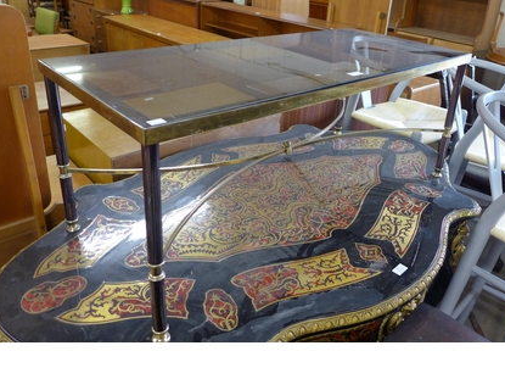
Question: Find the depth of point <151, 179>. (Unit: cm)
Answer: 116.6 centimeters.

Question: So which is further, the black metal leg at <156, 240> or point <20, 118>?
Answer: Point <20, 118>.

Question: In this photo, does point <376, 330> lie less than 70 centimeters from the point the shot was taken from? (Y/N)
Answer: N.

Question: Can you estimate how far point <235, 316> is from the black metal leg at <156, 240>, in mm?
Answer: 298 millimeters.

